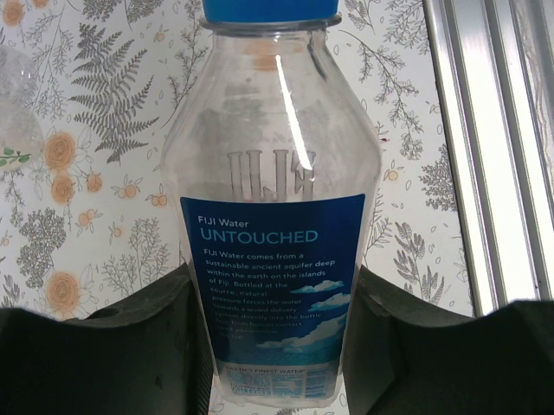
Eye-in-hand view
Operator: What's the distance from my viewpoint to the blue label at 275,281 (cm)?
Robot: roughly 8.2 cm
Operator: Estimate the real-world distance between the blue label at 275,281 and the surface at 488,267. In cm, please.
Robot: roughly 24.5 cm
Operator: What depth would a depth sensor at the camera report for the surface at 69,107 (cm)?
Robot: roughly 35.6 cm
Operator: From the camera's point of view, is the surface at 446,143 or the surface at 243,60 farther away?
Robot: the surface at 446,143
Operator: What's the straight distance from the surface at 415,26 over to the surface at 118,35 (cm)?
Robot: roughly 28.8 cm
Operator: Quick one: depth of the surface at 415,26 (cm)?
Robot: roughly 28.1 cm
